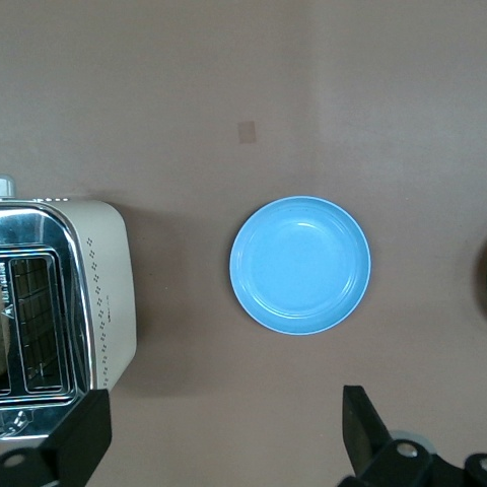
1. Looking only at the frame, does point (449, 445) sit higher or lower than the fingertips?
lower
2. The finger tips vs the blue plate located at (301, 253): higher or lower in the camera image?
lower
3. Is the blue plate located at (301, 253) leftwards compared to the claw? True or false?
false
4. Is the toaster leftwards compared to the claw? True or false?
true
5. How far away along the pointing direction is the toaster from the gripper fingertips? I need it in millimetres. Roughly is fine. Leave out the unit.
221
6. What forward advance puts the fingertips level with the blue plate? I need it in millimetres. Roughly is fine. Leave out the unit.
405
